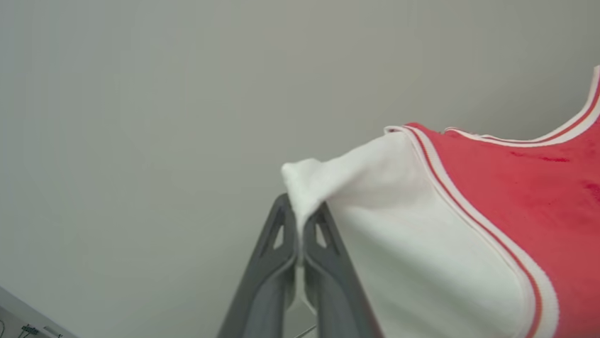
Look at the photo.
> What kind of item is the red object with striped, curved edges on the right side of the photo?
A garment, apparently a sleeveless jersey.
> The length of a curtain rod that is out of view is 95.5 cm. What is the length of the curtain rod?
95.5 cm.
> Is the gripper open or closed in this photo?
Closed, or nearly so.
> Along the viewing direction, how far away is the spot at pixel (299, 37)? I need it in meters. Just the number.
0.445
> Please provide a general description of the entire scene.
A dark gripper at the bottom of the view is pinching part of a red and white garment, which extends to the right side of the photo. Behind it is a plain, pale grey surface that fills most of the background. A few small dark items are partly visible in the lower left corner.
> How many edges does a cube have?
Twelve edges.
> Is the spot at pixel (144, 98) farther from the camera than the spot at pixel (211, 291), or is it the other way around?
spot at pixel (211, 291)
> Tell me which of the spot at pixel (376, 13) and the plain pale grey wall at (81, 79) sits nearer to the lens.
plain pale grey wall at (81, 79)
